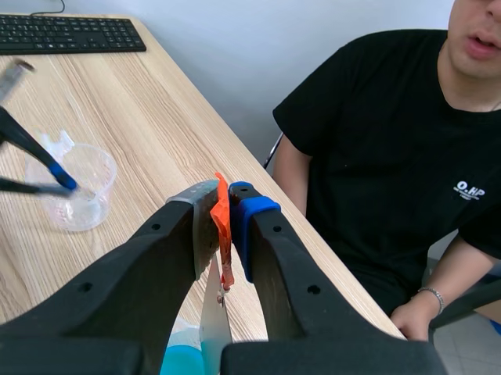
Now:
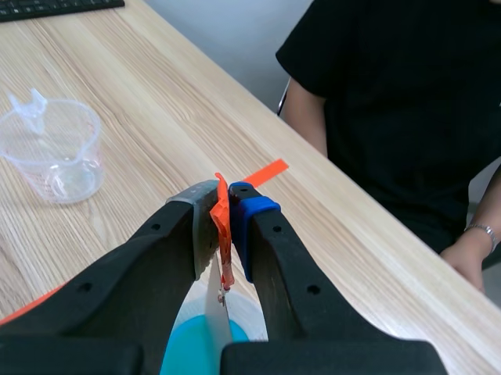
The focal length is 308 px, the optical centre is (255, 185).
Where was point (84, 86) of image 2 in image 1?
[101, 123]
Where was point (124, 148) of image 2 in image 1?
[129, 185]
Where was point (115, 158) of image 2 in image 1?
[120, 193]
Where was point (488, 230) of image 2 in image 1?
[437, 295]
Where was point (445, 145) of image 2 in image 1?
[406, 216]
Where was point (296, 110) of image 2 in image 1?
[283, 165]
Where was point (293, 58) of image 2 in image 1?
[288, 116]
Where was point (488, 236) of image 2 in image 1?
[437, 299]
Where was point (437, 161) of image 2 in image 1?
[399, 228]
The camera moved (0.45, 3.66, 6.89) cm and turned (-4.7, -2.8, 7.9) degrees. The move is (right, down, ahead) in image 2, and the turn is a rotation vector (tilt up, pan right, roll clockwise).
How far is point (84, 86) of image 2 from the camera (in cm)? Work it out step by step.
Match in image 1: (101, 123)
Lens distortion: small
Corrected for the turn = (101, 123) rotated by (4.7, 2.8, -7.9) degrees = (108, 119)
Shift in y = 119 − 86 = 33 px
Pixels from centre = 119 − 185 = -66 px
Depth = (focal length × move down − pixels from centre × move ahead) / shift = (308 × 3.66 − (-66) × 6.89) / 33 = (1127.28 − (-454.74)) / 33 = 1582.02 / 33 = 47.9 cm
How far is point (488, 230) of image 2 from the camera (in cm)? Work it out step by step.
Match in image 1: (437, 295)
Lens distortion: small
Corrected for the turn = (437, 295) rotated by (4.7, 2.8, -7.9) degrees = (465, 243)
Shift in x = 465 − 488 = -23 px
Pixels from centre = 465 − 255 = 210 px
Depth = (focal length × move right − pixels from centre × move ahead) / shift = (308 × 0.45 − 210 × 6.89) / (-23) = (138.6 − 1446.9) / (-23) = -1308.3 / (-23) = 56.9 cm
